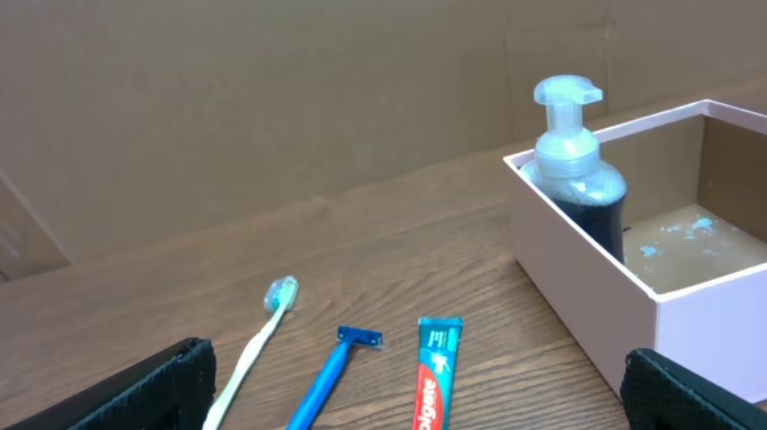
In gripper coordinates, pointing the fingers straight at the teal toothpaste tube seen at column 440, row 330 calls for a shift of 0.02 m to the right and 0.16 m down.
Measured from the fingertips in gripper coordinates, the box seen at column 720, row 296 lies 0.14 m to the right, 0.05 m down and 0.08 m forward.
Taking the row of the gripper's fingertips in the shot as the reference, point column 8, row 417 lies below it.
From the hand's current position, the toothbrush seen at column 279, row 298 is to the left.
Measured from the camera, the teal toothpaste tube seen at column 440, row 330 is 0.33 m away.
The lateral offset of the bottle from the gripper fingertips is 0.10 m to the right.
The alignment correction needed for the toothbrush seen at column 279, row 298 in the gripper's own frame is 0.13 m to the left and 0.18 m down.
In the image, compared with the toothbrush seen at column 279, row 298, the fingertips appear lower.
